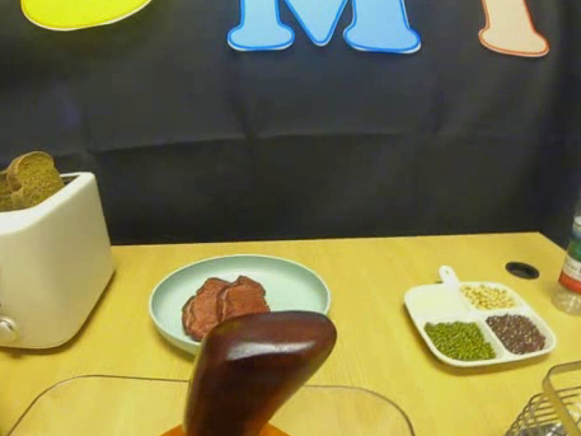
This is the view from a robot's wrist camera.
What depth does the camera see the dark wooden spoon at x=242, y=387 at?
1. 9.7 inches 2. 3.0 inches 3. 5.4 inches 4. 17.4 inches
2
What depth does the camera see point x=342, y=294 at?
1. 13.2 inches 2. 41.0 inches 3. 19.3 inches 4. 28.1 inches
3
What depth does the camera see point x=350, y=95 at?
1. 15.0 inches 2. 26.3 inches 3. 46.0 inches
2
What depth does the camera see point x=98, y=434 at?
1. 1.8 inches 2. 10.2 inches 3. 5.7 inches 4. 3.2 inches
2
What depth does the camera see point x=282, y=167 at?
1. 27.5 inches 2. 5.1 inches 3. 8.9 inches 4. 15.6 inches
1
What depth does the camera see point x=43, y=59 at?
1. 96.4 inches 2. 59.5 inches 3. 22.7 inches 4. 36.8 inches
3
